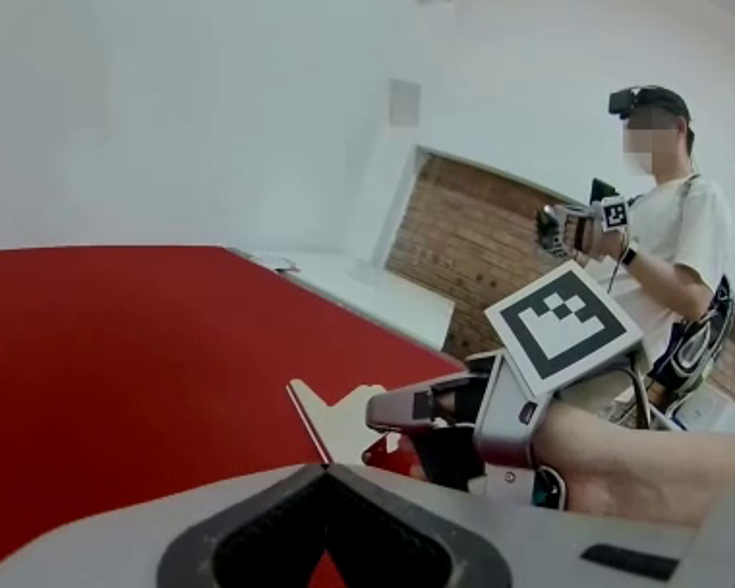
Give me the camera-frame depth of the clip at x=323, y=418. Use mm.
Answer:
263 mm
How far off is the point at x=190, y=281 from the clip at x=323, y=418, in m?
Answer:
0.389 m
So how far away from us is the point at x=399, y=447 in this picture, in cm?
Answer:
25.7 cm
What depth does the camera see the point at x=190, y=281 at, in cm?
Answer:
48.1 cm
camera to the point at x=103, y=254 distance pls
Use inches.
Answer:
16.8 in
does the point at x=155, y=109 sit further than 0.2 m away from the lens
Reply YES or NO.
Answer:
YES
